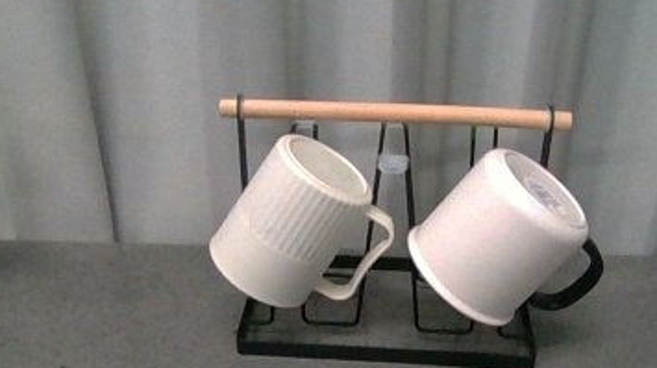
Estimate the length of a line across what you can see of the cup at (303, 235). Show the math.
Real size ≈ 11.6 cm
Edge pixels: (259, 300), (352, 165)
Apparent size = sqrt((352 - 259)^2 + (300 - 165)^2) = 164 px
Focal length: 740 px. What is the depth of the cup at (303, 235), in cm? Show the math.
Distance from the camera = focal length * real size / apparent size = 740 * 11.6 / 164 = 52.3 cm
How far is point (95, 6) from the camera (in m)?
0.607
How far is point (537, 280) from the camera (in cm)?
48.4
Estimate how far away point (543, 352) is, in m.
0.566
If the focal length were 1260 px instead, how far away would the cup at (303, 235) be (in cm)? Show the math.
Distance from the camera = focal length * real size / apparent size = 1260 * 11.6 / 164 = 89.1 cm
